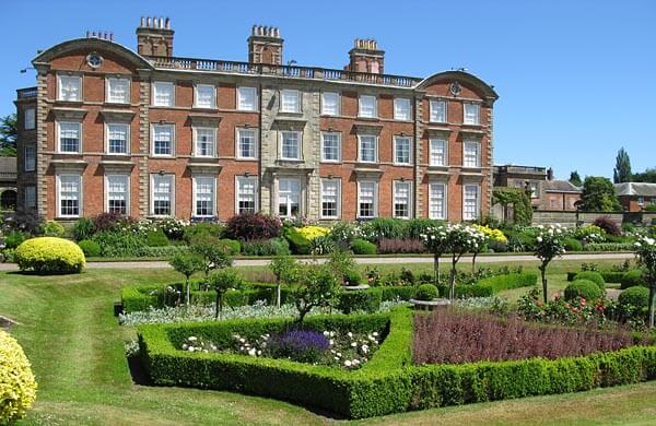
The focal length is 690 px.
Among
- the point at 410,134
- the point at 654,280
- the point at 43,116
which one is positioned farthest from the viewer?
the point at 410,134

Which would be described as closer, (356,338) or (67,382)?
(67,382)

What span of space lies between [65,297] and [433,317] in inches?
450

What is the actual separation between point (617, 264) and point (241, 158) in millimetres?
19532

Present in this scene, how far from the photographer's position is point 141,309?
59.0 ft

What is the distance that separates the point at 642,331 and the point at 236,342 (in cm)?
854

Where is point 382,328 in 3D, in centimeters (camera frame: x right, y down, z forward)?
(117, 249, 1498)

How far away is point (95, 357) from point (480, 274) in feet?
47.8

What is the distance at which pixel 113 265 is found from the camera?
25375 mm

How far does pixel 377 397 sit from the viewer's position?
1015cm

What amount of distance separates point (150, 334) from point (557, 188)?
65.7 meters

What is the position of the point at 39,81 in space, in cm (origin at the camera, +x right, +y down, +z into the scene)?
(-1421, -650, 3419)

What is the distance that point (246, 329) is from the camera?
45.7 ft

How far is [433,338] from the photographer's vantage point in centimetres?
1303

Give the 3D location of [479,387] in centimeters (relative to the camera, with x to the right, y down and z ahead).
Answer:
(241, 278, 1105)

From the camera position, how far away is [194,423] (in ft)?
30.9

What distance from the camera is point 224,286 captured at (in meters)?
16.1

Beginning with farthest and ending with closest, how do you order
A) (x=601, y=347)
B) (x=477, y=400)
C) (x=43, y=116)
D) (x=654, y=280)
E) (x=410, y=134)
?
(x=410, y=134) → (x=43, y=116) → (x=654, y=280) → (x=601, y=347) → (x=477, y=400)

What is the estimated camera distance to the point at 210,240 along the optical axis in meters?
19.9

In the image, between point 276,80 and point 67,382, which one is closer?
point 67,382

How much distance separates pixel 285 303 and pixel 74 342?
249 inches

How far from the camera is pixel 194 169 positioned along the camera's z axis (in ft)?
120
